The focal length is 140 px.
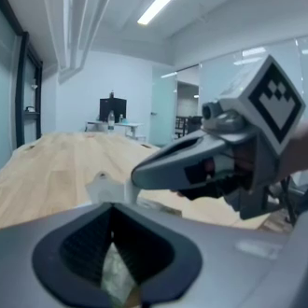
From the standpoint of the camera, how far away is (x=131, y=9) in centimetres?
207.4

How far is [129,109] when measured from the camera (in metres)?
3.330

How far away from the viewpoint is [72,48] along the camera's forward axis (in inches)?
66.91

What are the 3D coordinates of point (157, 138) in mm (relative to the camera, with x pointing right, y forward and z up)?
(98, 3976, 425)

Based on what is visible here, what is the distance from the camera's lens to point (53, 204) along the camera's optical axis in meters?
0.228

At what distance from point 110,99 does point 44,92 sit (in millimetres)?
1320

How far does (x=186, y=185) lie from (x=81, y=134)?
3.575ft

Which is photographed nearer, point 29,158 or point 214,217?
point 214,217

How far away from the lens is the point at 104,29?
2468mm

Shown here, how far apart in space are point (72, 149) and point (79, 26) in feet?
6.454

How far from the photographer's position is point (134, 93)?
3.303 meters

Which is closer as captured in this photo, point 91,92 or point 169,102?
point 91,92

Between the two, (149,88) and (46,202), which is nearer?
(46,202)

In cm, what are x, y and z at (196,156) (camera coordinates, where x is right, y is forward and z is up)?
(3.9, 13.4, -0.2)

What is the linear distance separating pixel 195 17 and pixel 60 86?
3.532m

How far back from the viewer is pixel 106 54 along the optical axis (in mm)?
2673

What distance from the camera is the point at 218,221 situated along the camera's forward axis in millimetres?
299
